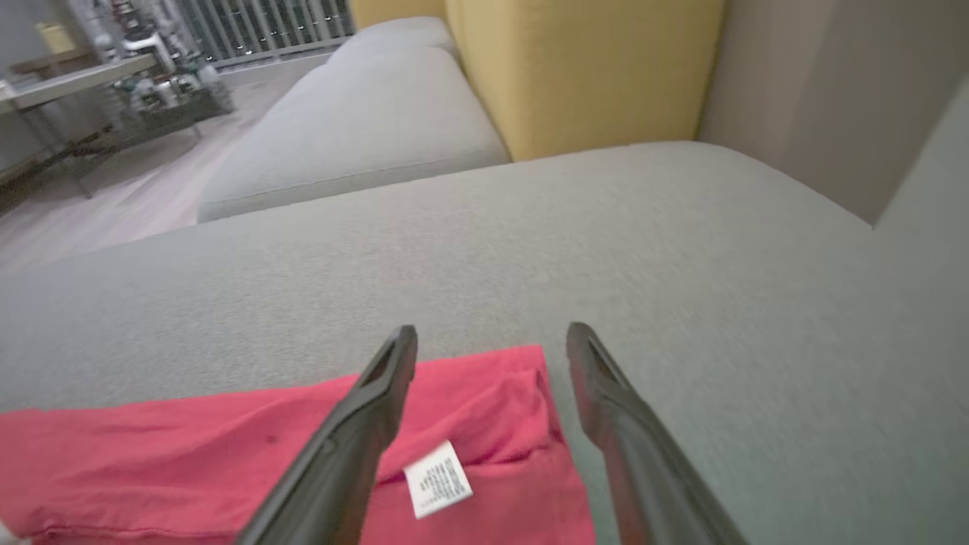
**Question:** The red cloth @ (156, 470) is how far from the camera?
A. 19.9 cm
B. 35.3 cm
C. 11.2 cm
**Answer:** A

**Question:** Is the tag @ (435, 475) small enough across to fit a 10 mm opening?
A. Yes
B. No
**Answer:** B

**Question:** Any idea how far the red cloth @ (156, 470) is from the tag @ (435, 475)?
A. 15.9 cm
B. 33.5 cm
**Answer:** A

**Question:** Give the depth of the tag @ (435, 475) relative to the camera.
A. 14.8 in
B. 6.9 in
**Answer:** B

